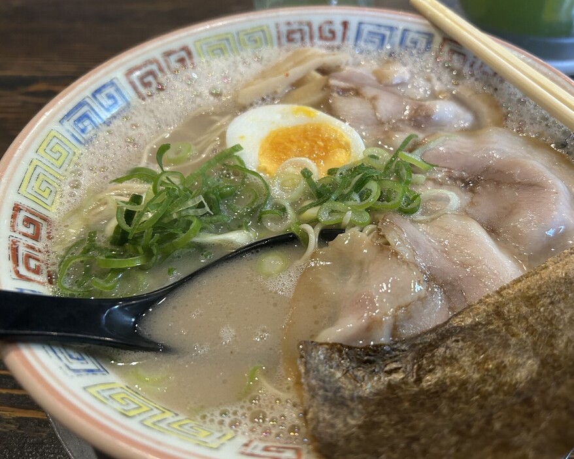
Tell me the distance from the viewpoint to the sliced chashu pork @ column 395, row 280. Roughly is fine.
About 20 cm.

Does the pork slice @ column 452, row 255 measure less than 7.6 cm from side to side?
Yes.

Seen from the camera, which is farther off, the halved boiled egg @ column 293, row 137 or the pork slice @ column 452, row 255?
The halved boiled egg.

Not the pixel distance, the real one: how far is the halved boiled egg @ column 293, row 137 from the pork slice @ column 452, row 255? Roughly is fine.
About 8 cm.

